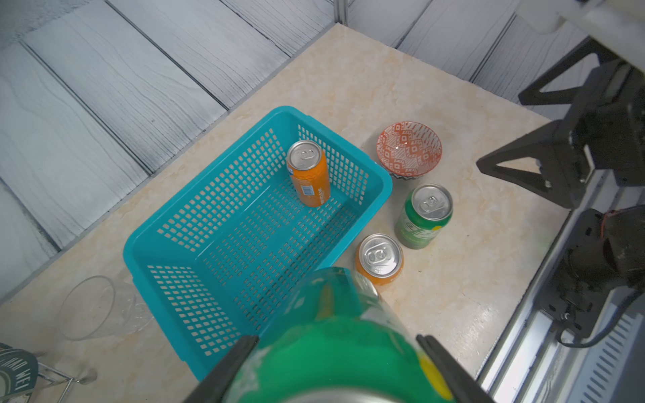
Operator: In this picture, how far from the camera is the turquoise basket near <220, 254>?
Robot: 41.9 cm
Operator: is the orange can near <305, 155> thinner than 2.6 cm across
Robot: nope
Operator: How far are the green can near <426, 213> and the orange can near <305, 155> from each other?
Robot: 19.0 cm
